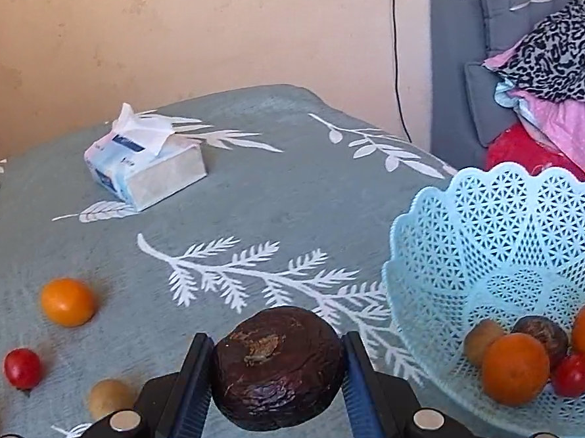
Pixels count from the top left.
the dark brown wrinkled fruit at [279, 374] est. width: 0.036 m
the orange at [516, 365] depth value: 0.175 m
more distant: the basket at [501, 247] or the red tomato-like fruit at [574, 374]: the basket
